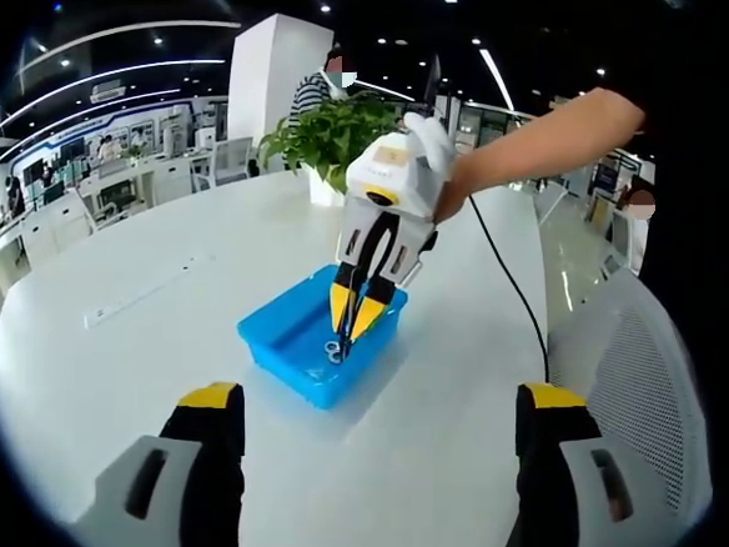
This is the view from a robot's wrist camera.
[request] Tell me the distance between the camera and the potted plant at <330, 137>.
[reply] Roughly 0.558 m from the viewpoint.
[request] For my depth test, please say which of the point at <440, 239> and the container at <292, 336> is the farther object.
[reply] The point at <440, 239>, I'd say.
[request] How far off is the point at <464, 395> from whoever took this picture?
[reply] Looks like 0.250 m.
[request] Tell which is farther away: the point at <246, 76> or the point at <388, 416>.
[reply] The point at <246, 76> is further.
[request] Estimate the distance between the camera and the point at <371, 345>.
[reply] About 0.273 m.
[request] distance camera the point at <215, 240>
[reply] I'd say 0.526 m.
